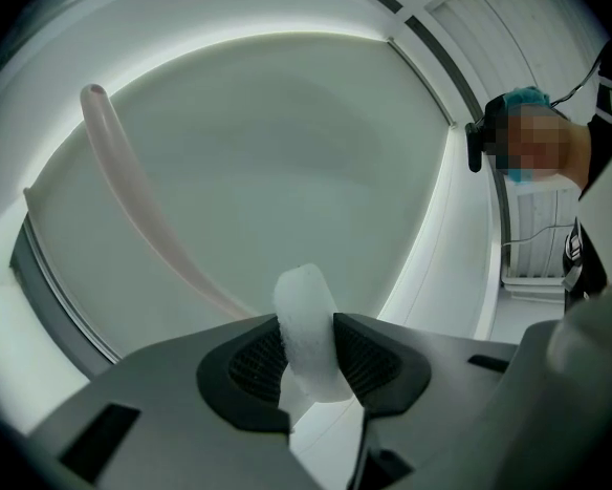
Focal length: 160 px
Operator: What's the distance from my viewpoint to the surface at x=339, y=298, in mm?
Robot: 313
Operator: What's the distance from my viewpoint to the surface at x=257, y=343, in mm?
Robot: 69
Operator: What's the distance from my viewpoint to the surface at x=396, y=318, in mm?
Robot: 345
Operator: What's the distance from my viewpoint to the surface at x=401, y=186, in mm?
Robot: 395
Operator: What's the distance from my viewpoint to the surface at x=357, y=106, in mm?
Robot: 329
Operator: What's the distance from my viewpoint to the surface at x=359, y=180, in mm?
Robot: 327
